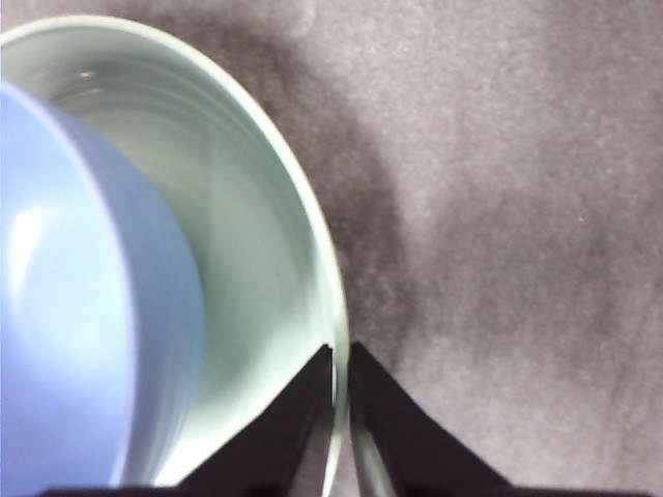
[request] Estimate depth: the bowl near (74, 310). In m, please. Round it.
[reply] 0.17 metres
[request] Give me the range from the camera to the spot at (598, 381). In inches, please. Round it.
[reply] 5 inches
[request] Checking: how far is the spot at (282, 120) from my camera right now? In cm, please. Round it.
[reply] 15 centimetres
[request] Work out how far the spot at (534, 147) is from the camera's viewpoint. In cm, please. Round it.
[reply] 13 centimetres
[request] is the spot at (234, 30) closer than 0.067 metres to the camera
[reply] No
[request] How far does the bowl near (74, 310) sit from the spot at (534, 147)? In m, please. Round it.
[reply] 0.16 metres
